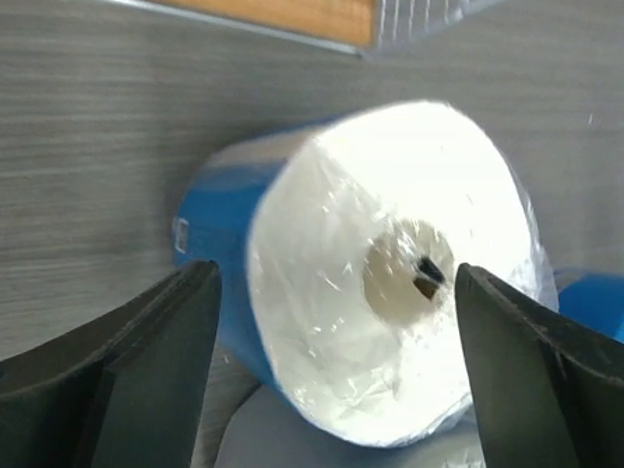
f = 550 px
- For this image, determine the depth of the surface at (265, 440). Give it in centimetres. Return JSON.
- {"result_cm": 22.7}
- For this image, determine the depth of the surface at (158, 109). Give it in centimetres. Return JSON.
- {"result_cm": 23.4}
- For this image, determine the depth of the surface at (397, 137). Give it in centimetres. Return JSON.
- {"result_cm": 16.4}
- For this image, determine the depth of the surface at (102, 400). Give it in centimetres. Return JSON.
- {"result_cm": 8.1}
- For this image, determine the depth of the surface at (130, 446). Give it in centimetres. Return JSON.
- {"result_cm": 9.1}
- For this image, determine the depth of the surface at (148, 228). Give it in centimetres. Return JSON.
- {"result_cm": 23.6}
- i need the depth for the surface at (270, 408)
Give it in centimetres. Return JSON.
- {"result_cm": 23.9}
